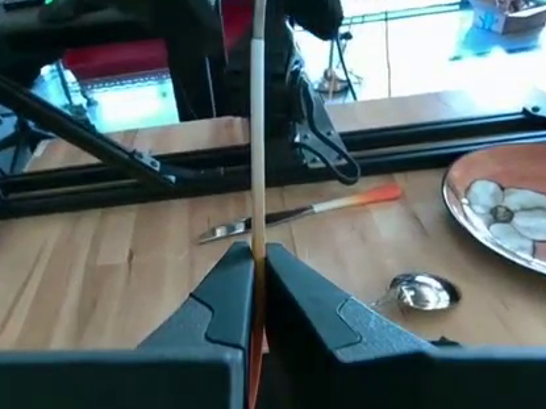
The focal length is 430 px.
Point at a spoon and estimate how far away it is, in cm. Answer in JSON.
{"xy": [425, 292], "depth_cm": 35.6}
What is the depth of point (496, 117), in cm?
54.8
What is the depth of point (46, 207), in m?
0.524
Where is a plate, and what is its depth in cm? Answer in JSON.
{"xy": [517, 208], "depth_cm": 42.3}
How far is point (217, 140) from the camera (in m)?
0.623
